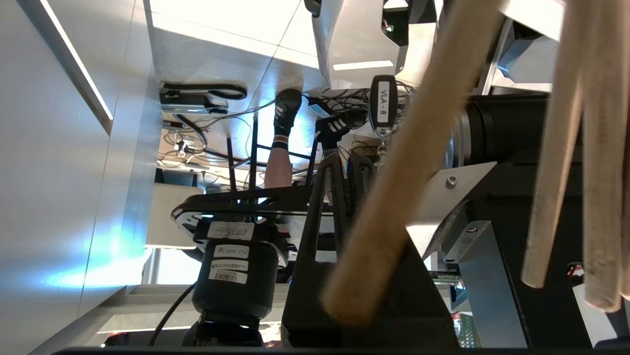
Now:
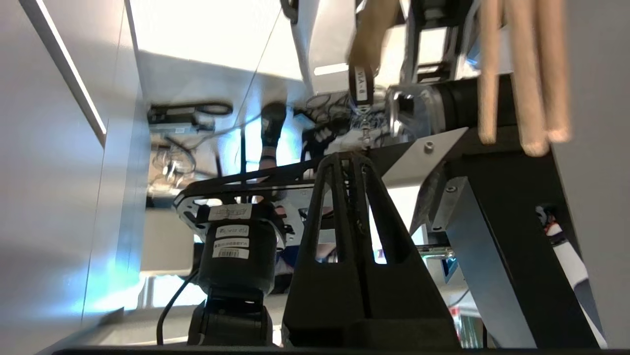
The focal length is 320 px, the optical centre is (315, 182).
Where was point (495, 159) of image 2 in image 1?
[523, 206]
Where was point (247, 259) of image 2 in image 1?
[245, 284]
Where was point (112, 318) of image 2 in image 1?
[113, 299]
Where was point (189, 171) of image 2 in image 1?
[200, 149]
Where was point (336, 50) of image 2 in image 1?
[358, 47]
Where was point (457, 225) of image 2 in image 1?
[472, 263]
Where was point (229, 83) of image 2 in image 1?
[245, 66]
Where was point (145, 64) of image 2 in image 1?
[159, 41]
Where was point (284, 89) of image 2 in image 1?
[301, 76]
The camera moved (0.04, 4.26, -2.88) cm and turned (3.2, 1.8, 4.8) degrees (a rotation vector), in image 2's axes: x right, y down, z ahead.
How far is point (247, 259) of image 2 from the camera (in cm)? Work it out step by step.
In image 1: (245, 284)
Lens distortion: small
Without the rotation = (245, 284) rotated by (-3.2, -1.8, -4.8) degrees = (243, 311)
Disparity in y = 311 − 259 = 52 px
Pixels from centre = 311 − 182 = 129 px
Depth = (focal length × move down − pixels from centre × move ahead) / disparity = (320 × 4.26 − 129 × (-2.88)) / 52 = (1363.2 − (-371.52)) / 52 = 1734.72 / 52 = 33.4 cm
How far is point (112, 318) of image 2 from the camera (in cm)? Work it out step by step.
In image 1: (113, 299)
Lens distortion: small
Without the rotation = (113, 299) rotated by (-3.2, -1.8, -4.8) degrees = (105, 340)
Disparity in y = 340 − 318 = 22 px
Pixels from centre = 340 − 182 = 158 px
Depth = (focal length × move down − pixels from centre × move ahead) / disparity = (320 × 4.26 − 158 × (-2.88)) / 22 = (1363.2 − (-455.04)) / 22 = 1818.24 / 22 = 82.6 cm
